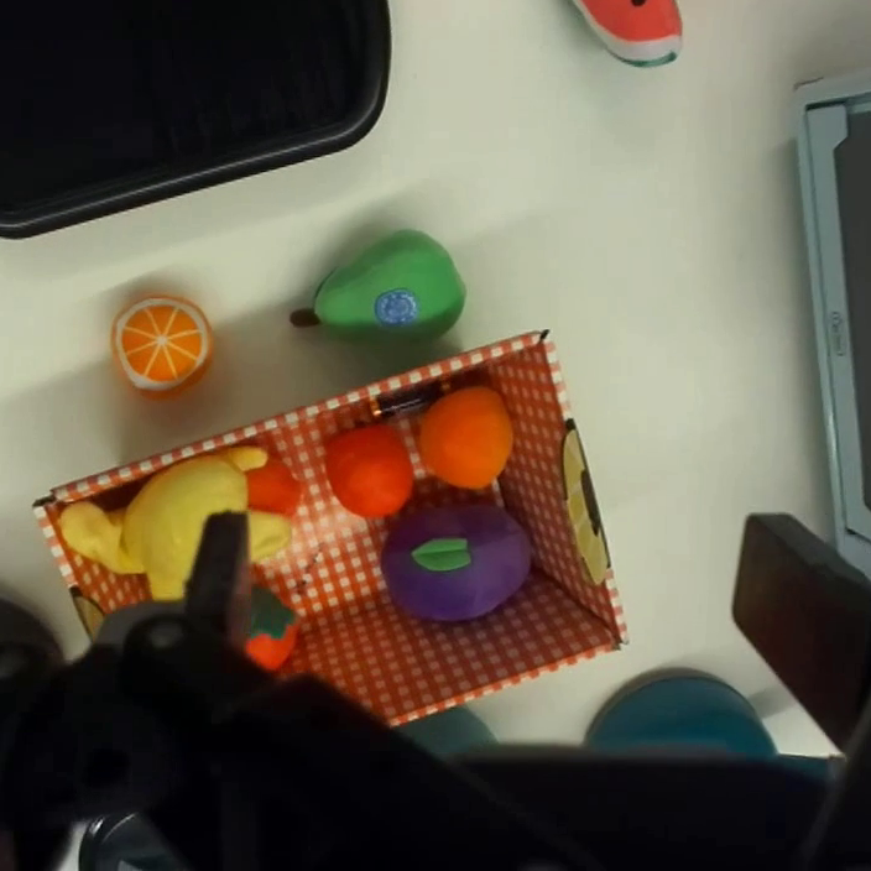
Question: Quick check: the purple fruit wider than 5 centimeters?
Answer: Yes.

Question: How far does the camera sit from the purple fruit? Answer in centimetres. Leave out the unit.
Answer: 49.6

